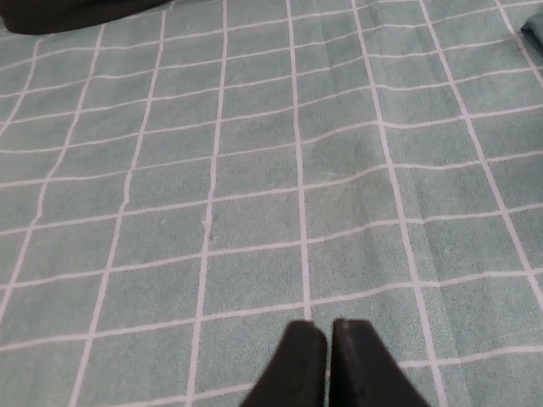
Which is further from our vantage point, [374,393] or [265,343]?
[265,343]

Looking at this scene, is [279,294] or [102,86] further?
[102,86]

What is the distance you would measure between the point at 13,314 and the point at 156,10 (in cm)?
31.9

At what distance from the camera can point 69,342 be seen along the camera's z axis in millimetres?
318

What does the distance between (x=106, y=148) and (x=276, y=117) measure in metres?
0.10

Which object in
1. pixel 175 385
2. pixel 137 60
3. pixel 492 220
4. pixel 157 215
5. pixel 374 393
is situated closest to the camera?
pixel 374 393

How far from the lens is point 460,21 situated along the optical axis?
471 mm

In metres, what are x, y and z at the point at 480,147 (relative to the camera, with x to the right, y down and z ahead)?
(0.108, -0.029, 0.365)

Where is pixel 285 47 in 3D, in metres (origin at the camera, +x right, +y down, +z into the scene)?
(0.010, -0.107, 0.491)

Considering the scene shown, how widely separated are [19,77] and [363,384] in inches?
19.34

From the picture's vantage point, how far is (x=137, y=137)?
0.44 metres

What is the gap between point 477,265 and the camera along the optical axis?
0.992ft

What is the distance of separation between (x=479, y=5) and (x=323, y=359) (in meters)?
0.43

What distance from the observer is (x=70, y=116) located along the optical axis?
0.47 m

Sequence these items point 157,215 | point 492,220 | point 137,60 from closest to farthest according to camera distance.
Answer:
point 492,220 < point 157,215 < point 137,60

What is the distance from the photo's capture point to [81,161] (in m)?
0.43

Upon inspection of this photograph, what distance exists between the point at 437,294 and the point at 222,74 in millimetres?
244

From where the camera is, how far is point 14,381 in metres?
0.31

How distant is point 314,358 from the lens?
9.9cm

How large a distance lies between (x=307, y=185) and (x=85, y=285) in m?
0.12

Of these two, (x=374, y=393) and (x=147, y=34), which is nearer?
(x=374, y=393)

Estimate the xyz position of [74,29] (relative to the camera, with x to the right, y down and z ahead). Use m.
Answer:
(-0.155, -0.137, 0.576)

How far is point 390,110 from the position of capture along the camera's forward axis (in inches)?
15.95
